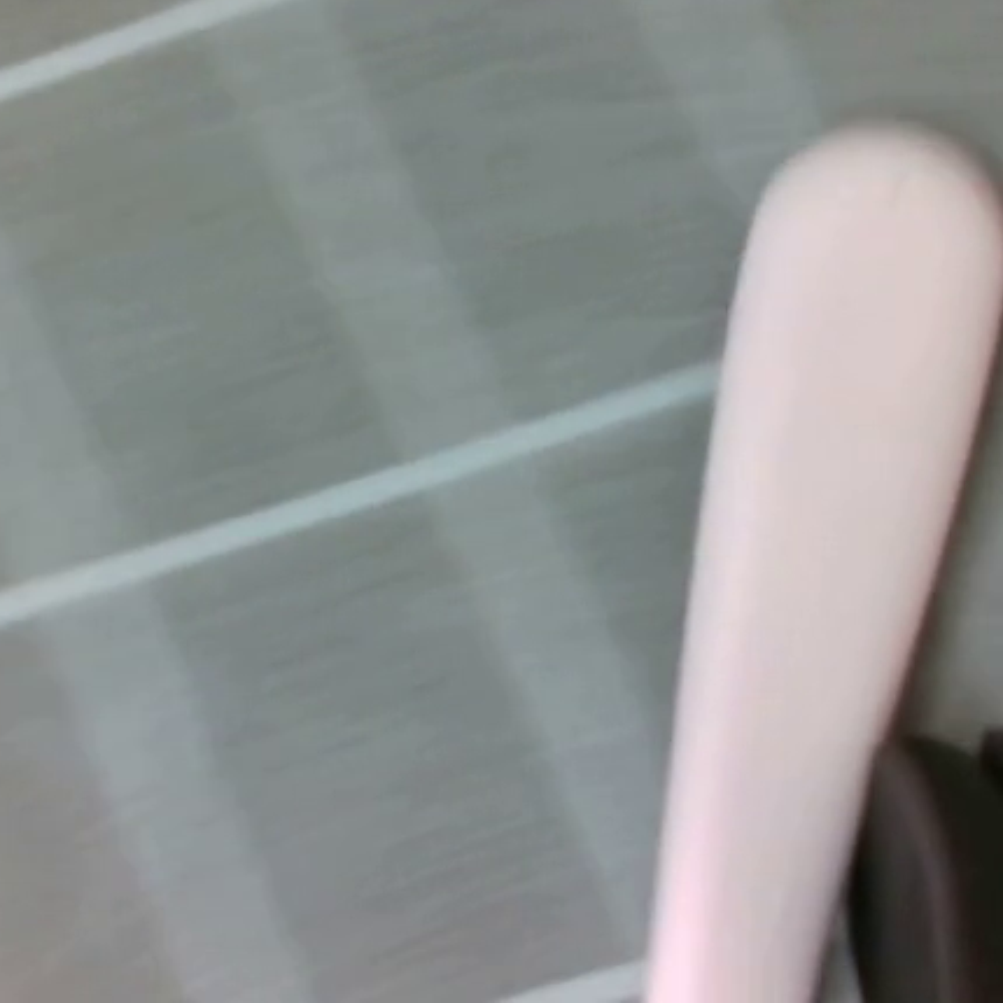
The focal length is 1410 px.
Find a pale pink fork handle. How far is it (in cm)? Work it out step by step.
Pixel: (880, 246)
Edge pixels: (699, 549), (927, 595)
Span in pixels = √((927 − 699)² + (595 − 549)²) = 233 px
Real span ≈ 2.0 cm
Depth = focal length × real span ÷ span in pixels = 1410 × 2.0 ÷ 233 = 12.1 cm
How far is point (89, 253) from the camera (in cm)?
13.6
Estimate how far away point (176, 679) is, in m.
0.133
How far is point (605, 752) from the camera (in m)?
0.131
